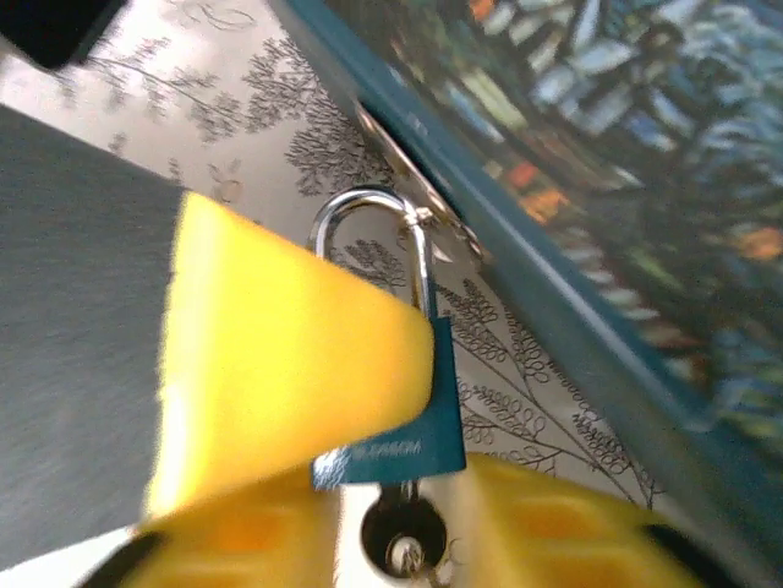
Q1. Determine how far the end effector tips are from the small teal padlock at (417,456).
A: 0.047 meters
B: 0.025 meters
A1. B: 0.025 meters

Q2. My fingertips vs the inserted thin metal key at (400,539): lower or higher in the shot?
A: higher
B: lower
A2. A: higher

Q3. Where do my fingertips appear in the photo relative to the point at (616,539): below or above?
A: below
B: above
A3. B: above

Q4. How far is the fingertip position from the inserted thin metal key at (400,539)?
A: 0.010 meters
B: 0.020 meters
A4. B: 0.020 meters

